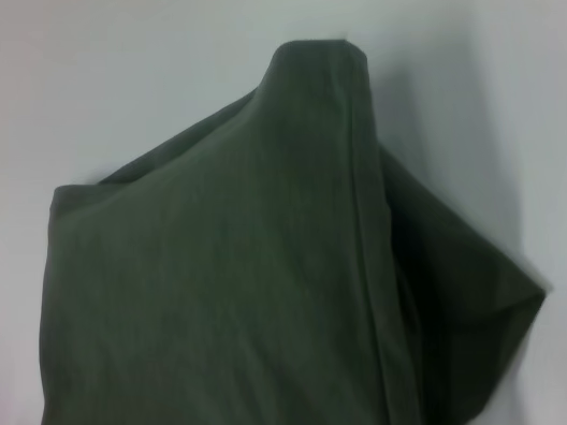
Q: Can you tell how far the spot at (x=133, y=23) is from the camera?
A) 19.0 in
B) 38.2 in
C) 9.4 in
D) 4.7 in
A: A)
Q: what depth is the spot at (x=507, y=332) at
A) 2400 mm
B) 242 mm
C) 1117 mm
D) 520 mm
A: B)
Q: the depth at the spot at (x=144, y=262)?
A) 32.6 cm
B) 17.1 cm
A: A)
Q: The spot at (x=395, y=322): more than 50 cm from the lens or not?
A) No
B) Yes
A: A)
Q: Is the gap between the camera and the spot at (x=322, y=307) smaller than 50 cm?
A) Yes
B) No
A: A)
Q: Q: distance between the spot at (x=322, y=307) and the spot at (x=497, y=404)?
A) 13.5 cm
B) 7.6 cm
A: B)
